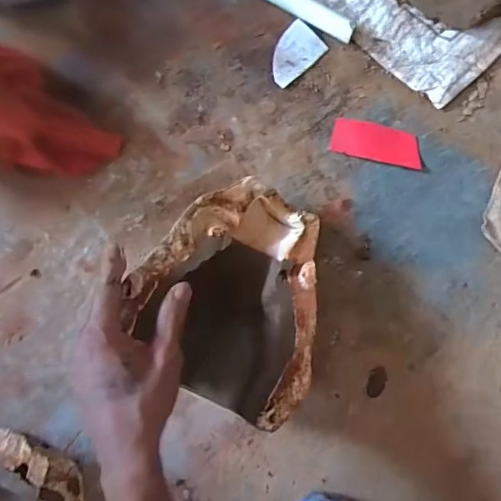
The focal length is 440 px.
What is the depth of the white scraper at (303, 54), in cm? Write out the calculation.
Endpoints: (273, 81), (320, 36)
Physical size ≈ 8.1 cm
Apparent size = √((320 - 273)² + (81 - 36)²) = 65 px
Distance from the camera = focal length · physical size / apparent size = 440 · 8.1 / 65 = 54.8 cm
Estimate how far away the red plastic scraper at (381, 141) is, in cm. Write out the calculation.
Endpoints: (331, 133), (419, 151)
Physical size ≈ 11.0 cm
Apparent size = √((419 - 331)² + (151 - 133)²) = 90 px
Distance from the camera = focal length · physical size / apparent size = 440 · 11.0 / 90 = 53.8 cm
